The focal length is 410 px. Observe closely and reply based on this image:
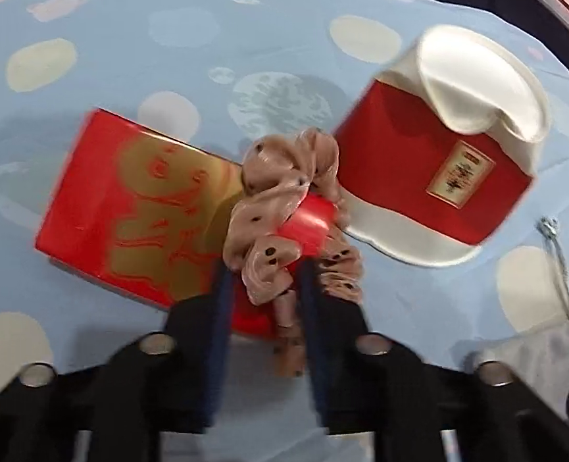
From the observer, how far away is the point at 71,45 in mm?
191

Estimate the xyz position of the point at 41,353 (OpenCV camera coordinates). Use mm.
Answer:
(-86, 49, 124)

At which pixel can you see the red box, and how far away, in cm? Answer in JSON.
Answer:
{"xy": [132, 208], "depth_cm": 12.0}

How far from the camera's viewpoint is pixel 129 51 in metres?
0.195

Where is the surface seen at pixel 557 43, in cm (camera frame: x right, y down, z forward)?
(32.8, -20.2, 35.9)

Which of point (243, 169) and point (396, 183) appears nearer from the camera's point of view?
point (243, 169)

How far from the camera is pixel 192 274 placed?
0.415ft

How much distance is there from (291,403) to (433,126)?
107 millimetres

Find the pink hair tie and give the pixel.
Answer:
(287, 208)

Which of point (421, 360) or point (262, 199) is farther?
point (262, 199)

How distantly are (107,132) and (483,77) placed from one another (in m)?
0.118

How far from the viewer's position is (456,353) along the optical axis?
0.507ft

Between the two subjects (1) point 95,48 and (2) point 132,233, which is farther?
(1) point 95,48

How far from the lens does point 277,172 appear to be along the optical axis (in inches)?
4.74

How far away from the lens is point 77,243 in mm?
119

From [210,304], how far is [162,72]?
0.146 meters

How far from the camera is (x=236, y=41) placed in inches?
8.30

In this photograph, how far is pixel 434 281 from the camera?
16.8 cm

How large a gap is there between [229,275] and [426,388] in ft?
0.193
